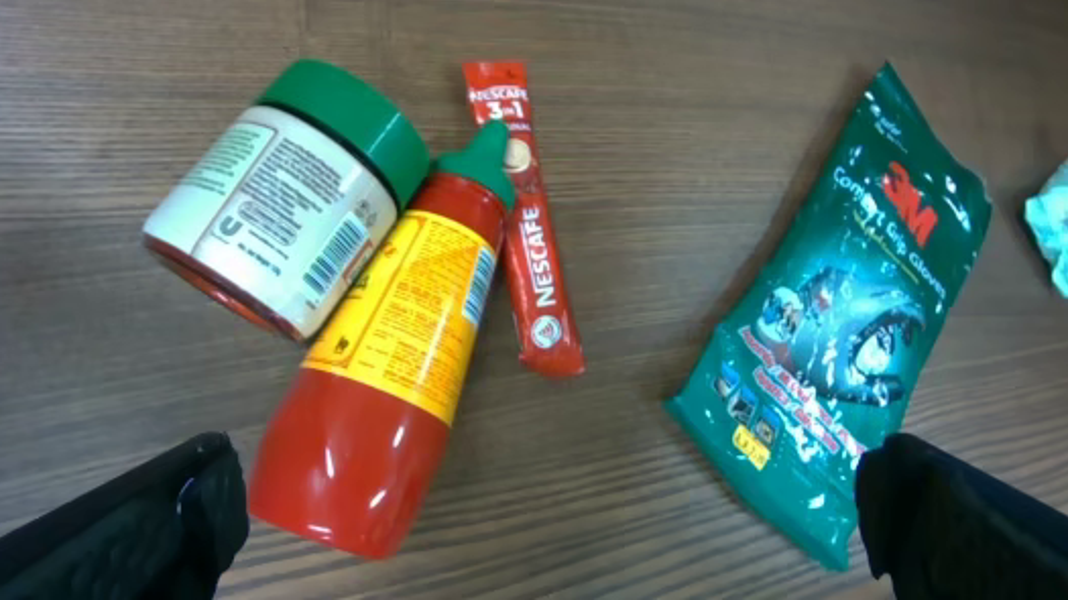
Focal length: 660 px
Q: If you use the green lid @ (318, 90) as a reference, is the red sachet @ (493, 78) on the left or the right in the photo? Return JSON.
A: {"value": "right"}
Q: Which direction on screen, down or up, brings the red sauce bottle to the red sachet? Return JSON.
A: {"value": "up"}
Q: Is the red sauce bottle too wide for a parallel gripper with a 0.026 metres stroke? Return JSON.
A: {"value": true}
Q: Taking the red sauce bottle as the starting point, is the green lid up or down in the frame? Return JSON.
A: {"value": "up"}
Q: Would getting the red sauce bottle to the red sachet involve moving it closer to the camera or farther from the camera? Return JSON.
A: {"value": "farther"}
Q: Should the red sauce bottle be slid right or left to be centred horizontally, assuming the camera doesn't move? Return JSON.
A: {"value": "right"}
